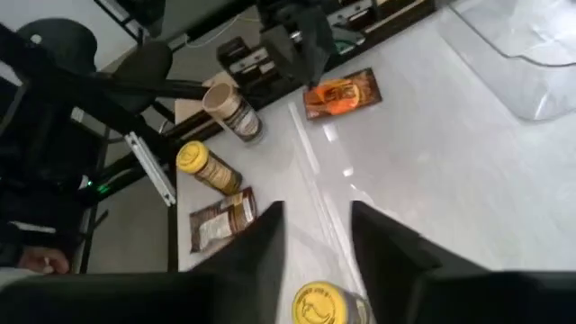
- what depth is the surface at (420, 89) at
Answer in centimeters.
- From where the picture was taken, the surface at (420, 89) is about 44.2cm away.
- what depth is the surface at (273, 39) at
Answer in centimeters.
- From where the picture was taken, the surface at (273, 39) is about 29.9cm away.
- what depth is the surface at (109, 112) at
Answer in centimeters.
- From where the picture was taken, the surface at (109, 112) is about 49.6cm away.
